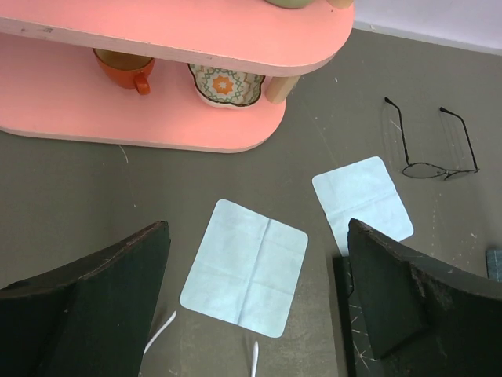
Question: How much reach is still needed along the approach axis to get level with the light blue cloth at (245, 272) in inches?
Answer: About 3.4 inches.

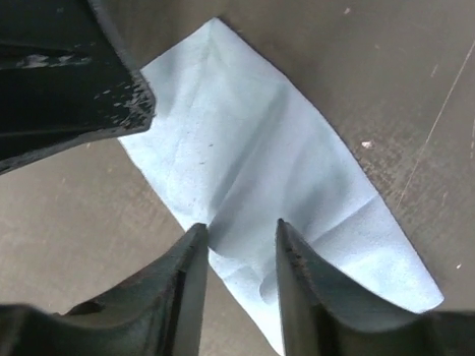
Question: How much reach is still needed along the approach axis to get level with the cloth at (237, 153) in inches?
Answer: About 1.0 inches.

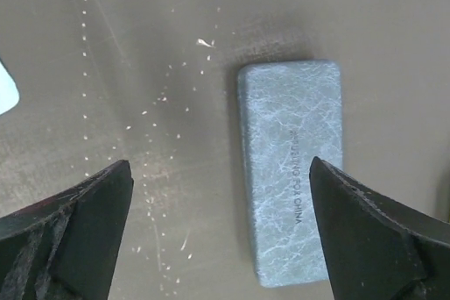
Question: How much reach is still needed along the approach axis to get level with the grey-blue case at (289, 100) in inches?
Answer: About 3.0 inches.

